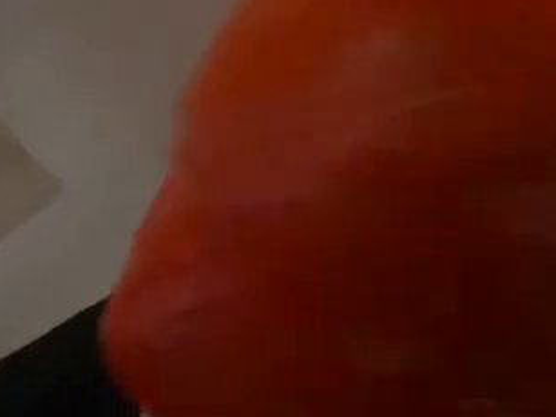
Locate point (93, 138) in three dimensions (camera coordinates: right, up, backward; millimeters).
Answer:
(-36, 13, -112)

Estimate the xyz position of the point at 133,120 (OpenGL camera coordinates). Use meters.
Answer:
(-0.027, 0.017, -0.110)

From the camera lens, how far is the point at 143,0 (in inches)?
3.89

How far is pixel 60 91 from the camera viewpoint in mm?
108

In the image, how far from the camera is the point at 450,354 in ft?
0.211

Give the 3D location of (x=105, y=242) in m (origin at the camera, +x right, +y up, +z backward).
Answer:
(-0.037, -0.007, -0.124)

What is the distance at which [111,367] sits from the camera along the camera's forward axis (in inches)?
3.06

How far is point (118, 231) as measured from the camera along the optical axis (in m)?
0.122

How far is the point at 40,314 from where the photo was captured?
13.5 centimetres

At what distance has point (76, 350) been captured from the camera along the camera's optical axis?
75mm

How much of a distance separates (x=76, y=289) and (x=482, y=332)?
9.5 cm

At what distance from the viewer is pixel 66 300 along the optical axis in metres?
0.132

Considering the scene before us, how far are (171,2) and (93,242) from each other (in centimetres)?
5.3

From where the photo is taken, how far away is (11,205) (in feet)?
0.395
